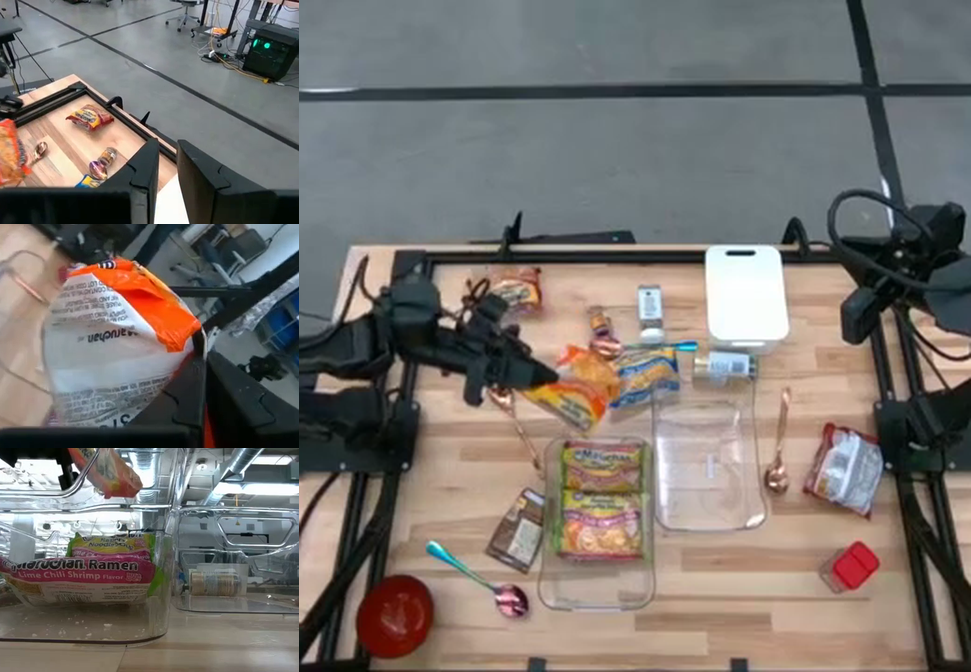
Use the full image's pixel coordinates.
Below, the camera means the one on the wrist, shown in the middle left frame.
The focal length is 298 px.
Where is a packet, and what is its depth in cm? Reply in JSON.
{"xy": [118, 345], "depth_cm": 11.0}
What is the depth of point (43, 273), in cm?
54.2
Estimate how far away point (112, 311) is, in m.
0.112
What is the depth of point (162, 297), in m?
0.117
